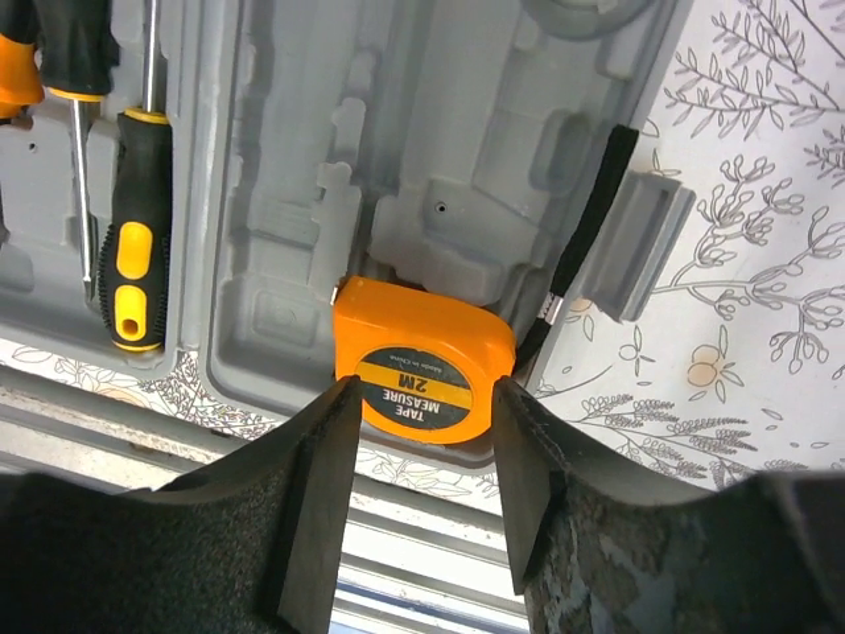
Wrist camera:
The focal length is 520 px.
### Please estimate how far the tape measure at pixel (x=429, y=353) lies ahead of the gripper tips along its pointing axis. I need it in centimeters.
Around 1.6 centimeters forward.

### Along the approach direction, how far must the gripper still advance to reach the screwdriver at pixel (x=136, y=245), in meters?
0.049 meters.

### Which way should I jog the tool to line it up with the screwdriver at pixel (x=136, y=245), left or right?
Left!

